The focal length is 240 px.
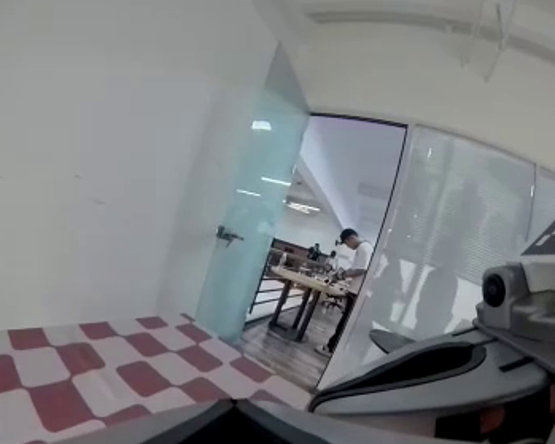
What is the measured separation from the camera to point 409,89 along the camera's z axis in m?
2.017

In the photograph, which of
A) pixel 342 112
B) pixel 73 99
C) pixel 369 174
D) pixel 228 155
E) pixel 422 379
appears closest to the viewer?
pixel 422 379

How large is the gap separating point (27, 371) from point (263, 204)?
5.867ft

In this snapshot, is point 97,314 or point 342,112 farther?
point 342,112

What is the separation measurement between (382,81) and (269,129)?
4.012 ft

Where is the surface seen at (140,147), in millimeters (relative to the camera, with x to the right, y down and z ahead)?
(-584, -358, 975)

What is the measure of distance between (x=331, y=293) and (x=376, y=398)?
2683mm

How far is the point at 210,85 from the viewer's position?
1252 mm

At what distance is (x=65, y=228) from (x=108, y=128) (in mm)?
433

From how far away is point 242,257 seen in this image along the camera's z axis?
1.798 metres

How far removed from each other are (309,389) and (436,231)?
1637 mm

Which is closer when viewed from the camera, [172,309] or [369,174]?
[172,309]

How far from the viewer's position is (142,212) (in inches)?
41.06

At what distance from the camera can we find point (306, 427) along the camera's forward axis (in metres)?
0.065

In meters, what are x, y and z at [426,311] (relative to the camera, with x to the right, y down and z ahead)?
(1.180, 0.622, 1.691)

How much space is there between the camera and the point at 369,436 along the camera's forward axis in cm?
5.4

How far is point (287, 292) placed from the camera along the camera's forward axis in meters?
3.021

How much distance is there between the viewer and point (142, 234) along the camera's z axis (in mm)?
1063

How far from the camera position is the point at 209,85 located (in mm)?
1242

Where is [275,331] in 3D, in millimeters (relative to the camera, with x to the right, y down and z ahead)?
(13, 1412, 2930)

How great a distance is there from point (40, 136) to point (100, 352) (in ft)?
2.572

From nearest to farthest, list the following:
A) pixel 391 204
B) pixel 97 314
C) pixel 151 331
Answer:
pixel 151 331 → pixel 97 314 → pixel 391 204

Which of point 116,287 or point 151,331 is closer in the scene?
point 151,331
